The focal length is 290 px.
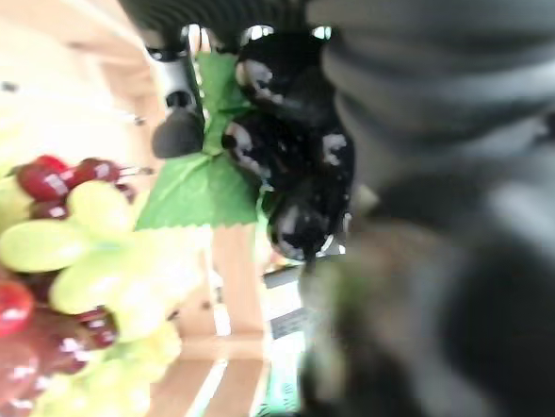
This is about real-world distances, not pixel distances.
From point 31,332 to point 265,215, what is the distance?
90 mm

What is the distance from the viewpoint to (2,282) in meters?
0.096

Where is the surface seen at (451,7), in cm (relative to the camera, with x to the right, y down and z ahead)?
(2.4, -2.8, 4.2)

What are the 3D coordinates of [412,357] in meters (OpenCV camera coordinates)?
(0.025, 0.028, 0.054)

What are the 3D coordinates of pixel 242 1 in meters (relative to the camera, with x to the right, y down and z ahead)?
(-0.008, -0.045, 0.067)

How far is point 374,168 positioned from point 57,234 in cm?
11.2

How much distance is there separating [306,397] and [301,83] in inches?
2.93

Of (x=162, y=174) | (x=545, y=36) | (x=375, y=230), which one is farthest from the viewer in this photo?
(x=162, y=174)

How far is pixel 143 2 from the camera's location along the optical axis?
0.071 meters

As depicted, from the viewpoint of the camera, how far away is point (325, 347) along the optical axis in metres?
0.066

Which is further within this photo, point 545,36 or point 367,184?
point 367,184

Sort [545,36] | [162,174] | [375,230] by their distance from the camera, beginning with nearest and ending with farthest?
[545,36], [375,230], [162,174]

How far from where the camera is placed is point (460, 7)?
1.65 inches

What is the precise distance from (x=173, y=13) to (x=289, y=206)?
0.188 feet

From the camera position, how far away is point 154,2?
0.071 meters

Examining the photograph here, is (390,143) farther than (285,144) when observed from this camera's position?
No

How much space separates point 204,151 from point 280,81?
38 millimetres

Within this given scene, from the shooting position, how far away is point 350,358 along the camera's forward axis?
6.1 cm

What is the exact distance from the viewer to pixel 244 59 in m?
0.075

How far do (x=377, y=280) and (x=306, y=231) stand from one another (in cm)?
3.0

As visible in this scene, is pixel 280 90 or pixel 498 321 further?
pixel 280 90

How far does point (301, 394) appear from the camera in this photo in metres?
0.067

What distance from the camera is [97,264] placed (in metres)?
0.111
